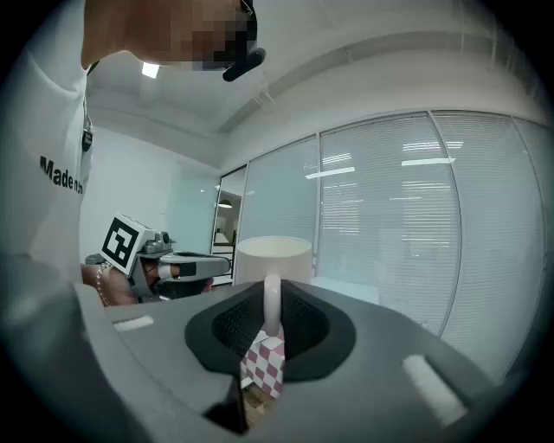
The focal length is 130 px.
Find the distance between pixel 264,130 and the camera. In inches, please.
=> ~80.4 in
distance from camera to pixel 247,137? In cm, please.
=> ~235.6 cm
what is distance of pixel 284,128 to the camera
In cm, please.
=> ~174.2 cm
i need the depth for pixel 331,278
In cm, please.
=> ~110.4 cm
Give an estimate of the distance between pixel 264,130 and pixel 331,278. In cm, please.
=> ~243.7 cm
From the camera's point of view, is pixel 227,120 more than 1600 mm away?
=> yes
